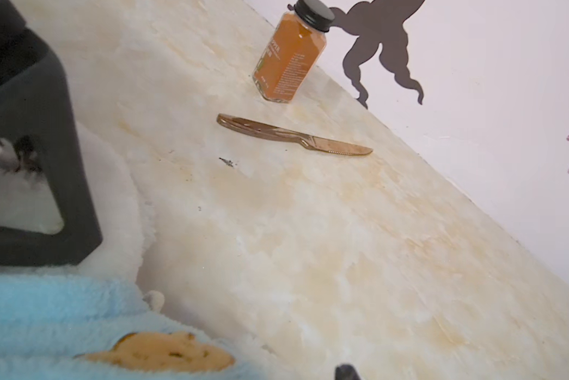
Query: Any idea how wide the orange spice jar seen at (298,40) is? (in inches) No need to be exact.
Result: 2 in
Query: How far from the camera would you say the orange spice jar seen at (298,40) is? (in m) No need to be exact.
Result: 0.38 m
